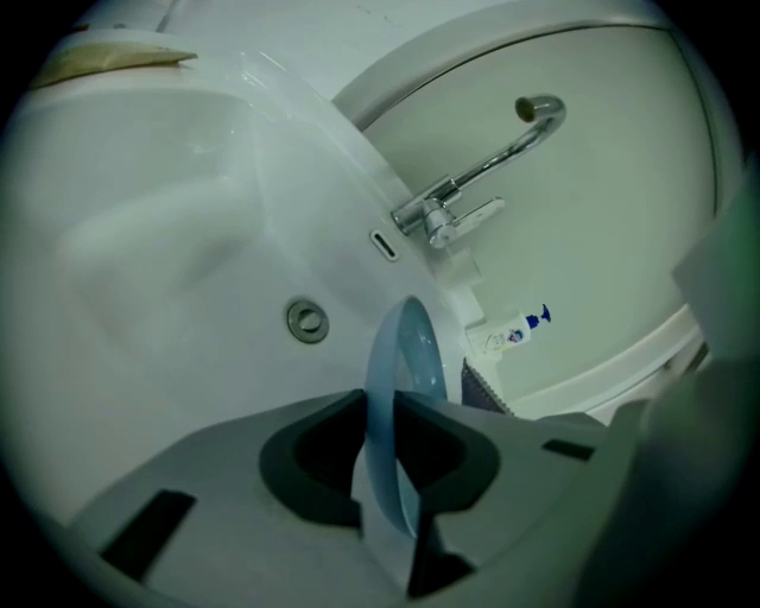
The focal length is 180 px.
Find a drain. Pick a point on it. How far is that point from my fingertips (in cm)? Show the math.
Where the fingertips would meet: at (391, 385), depth: about 11.0 cm
Drain: at (306, 320), depth: about 23.7 cm
Forward = object depth - fingertip depth = 23.7 - 11.0 = 12.7 cm
Right of the fingertips: about -10.7 cm
Down from the fingertips: about -3.1 cm
Total distance = sqrt(forward^2 + right^2 + down^2) = sqrt(12.7^2 + (-10.7)^2 + (-3.1)^2) = 16.9 cm
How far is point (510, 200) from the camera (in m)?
0.34
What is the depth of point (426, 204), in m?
0.23
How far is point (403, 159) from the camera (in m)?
0.36
